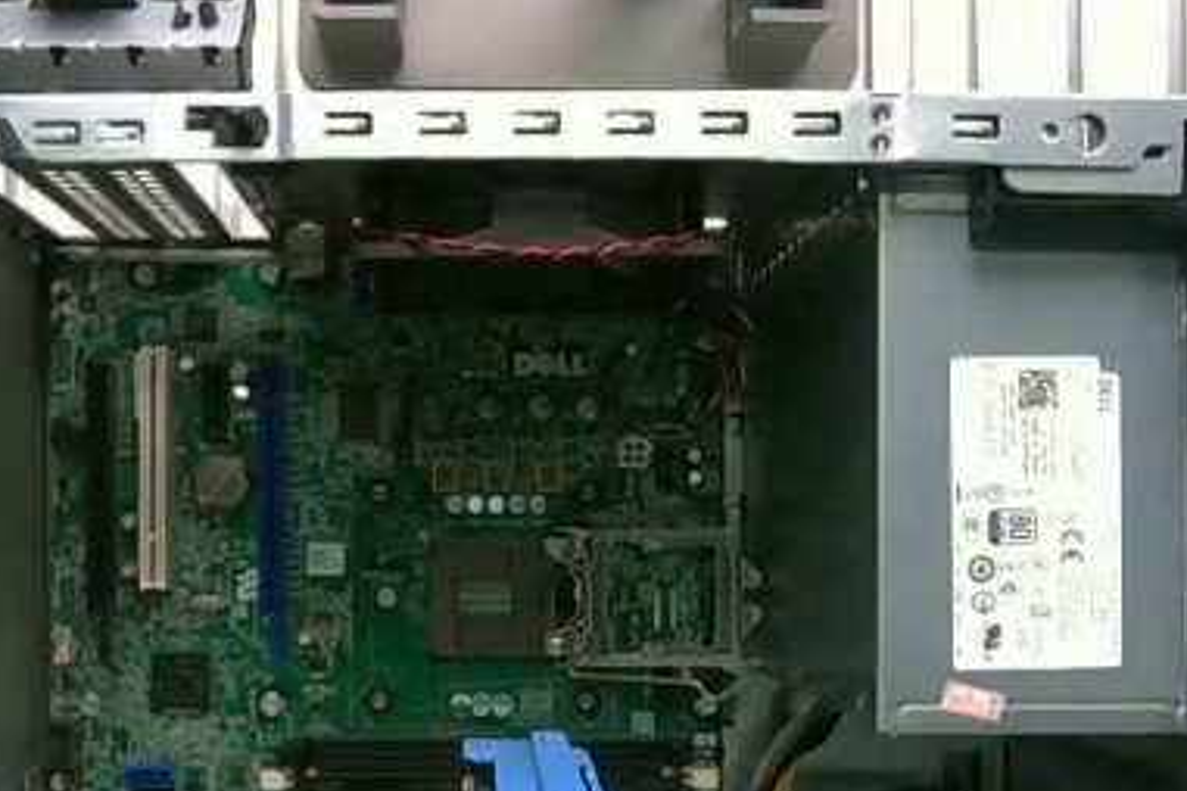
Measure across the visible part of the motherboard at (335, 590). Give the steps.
Real size ≈ 24.9 cm
Edges: (51, 590), (752, 590)
Apparent size = 752 − 51 = 701 px
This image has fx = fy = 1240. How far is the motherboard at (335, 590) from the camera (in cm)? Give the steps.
Distance = focal length × real size / apparent size = 1240 × 24.9 / 701 = 44.0 cm
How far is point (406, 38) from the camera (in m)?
0.45
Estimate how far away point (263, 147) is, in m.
0.29
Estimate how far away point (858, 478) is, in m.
0.32
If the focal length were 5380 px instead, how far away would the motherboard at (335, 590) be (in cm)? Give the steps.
Distance = focal length × real size / apparent size = 5380 × 24.9 / 701 = 191.1 cm
